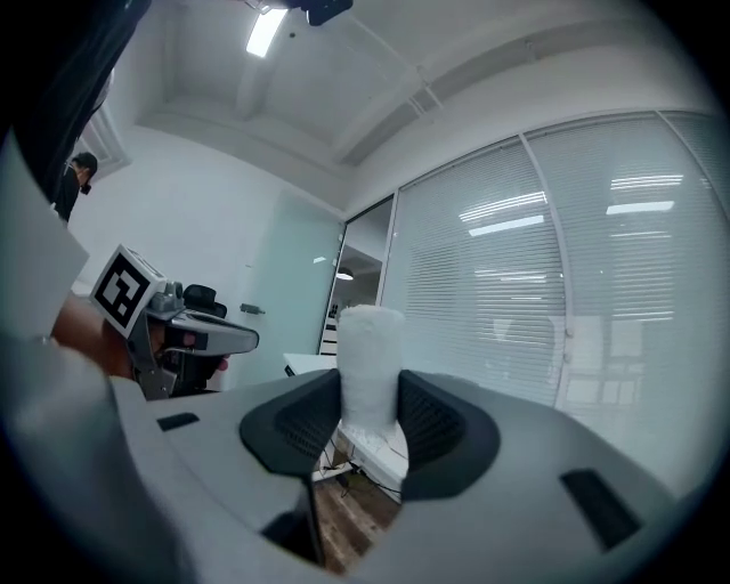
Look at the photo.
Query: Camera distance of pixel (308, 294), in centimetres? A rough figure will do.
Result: 175 cm
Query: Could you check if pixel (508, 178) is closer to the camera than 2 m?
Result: yes
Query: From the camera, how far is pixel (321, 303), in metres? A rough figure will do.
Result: 1.84 m
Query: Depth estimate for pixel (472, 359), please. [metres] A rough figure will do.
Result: 0.66 m
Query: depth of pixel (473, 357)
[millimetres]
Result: 658 mm
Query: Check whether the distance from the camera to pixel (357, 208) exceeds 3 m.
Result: no
